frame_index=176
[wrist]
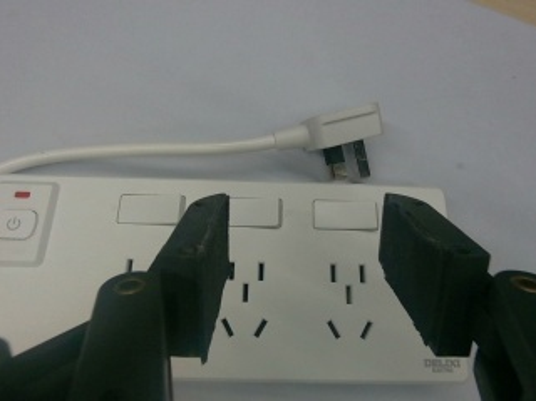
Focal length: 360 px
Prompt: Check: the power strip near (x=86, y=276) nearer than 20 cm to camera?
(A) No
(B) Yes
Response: B

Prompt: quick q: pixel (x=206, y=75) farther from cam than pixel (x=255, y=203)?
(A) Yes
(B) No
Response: A

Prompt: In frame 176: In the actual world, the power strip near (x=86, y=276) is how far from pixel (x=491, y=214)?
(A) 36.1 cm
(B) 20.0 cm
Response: B

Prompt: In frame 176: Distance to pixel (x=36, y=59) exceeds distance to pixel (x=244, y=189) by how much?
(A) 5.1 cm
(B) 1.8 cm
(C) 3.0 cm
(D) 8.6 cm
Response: A

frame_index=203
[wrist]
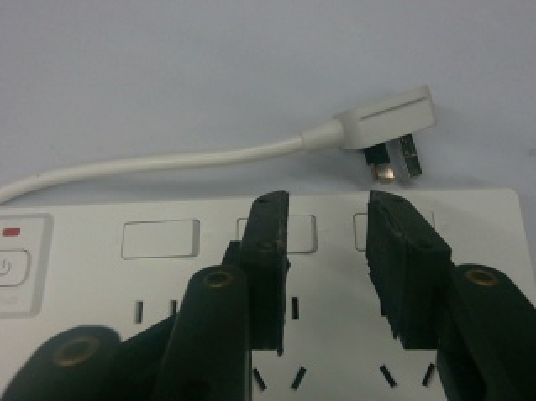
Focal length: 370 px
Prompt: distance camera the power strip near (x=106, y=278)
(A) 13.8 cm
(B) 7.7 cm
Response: A

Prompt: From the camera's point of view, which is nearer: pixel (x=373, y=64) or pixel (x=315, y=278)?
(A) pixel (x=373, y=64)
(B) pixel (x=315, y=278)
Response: B

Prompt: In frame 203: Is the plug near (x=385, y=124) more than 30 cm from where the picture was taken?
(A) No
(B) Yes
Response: A

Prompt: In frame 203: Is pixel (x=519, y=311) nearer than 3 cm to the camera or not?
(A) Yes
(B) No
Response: B

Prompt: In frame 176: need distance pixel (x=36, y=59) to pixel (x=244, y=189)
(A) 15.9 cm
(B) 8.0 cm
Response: A

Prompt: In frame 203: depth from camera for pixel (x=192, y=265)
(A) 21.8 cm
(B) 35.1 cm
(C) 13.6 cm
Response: C

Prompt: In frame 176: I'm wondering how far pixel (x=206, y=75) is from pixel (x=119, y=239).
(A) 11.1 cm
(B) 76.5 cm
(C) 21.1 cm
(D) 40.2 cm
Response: A

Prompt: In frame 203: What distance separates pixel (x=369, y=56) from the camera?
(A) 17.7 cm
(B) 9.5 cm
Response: A

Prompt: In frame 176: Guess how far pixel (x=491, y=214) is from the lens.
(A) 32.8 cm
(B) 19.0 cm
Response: B

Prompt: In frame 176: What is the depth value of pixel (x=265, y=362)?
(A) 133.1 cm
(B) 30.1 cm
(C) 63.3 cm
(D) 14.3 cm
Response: D

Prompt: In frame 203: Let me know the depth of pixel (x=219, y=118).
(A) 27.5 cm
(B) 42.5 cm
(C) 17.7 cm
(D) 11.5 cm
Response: C

